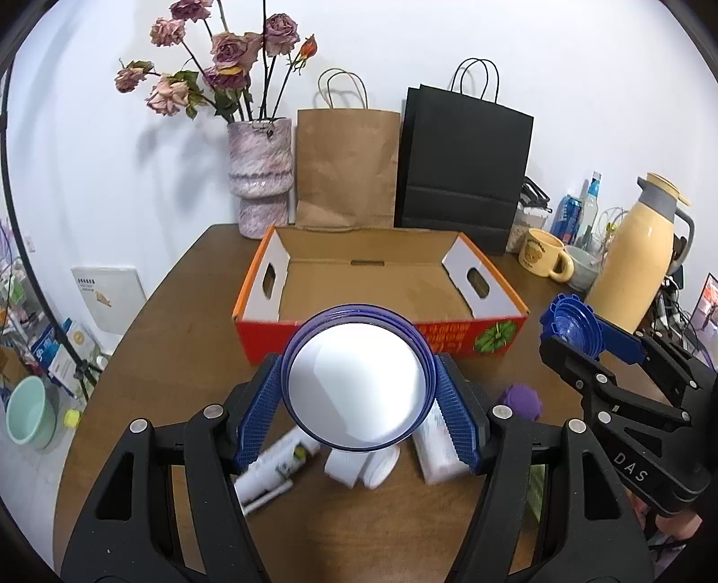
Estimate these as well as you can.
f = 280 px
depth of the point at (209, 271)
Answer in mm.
425 mm
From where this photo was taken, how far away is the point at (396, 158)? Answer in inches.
19.6 in
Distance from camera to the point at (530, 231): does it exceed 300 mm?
yes
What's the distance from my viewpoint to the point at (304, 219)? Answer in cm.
55.6 cm
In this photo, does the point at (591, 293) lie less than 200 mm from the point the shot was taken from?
no
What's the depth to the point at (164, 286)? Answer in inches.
14.9 in
